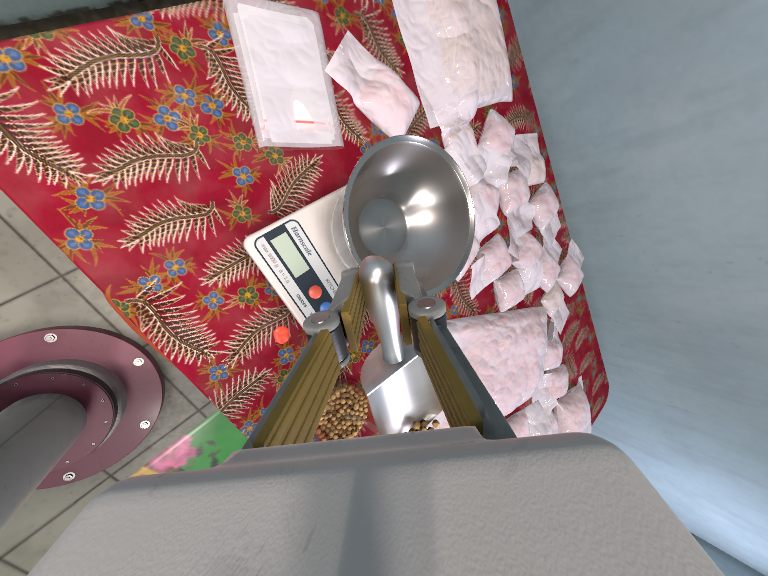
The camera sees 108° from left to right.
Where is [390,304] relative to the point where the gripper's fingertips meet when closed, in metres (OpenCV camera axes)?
(0.007, 0.007, 0.001)

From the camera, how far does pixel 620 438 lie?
1320 mm

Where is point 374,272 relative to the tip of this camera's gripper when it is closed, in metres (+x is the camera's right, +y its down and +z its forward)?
(-0.003, -0.012, -0.013)

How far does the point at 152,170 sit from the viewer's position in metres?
0.317

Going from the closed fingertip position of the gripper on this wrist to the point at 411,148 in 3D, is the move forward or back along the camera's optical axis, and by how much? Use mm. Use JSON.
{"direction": "forward", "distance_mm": 181}

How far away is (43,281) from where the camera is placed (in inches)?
32.22

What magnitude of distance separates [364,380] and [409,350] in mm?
41

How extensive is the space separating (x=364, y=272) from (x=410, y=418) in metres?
0.195

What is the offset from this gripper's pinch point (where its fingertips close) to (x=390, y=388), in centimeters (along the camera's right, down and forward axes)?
(0.9, 8.8, 8.0)

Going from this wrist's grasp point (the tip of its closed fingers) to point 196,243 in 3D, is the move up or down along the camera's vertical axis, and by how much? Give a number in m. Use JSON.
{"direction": "up", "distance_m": 0.057}

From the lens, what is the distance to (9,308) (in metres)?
0.790

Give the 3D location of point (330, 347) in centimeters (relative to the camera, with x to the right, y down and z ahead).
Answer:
(-2.3, 2.6, 12.2)

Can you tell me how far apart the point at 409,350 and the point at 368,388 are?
1.70 inches

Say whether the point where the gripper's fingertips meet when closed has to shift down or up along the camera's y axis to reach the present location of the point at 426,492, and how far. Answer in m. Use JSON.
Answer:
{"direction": "down", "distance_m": 0.028}

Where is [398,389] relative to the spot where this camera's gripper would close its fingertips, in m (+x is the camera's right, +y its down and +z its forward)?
(0.016, 0.092, 0.089)

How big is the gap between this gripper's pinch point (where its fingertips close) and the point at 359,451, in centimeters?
12.2

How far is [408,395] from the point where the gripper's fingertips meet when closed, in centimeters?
14.2

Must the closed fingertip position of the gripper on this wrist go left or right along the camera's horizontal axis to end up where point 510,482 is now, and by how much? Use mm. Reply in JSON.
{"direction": "right", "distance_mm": 22}

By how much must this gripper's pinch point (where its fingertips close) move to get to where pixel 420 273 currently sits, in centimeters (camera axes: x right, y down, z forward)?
(5.8, -2.5, 24.5)

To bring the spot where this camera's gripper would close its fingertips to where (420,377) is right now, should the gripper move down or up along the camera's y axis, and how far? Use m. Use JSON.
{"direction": "down", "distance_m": 0.081}
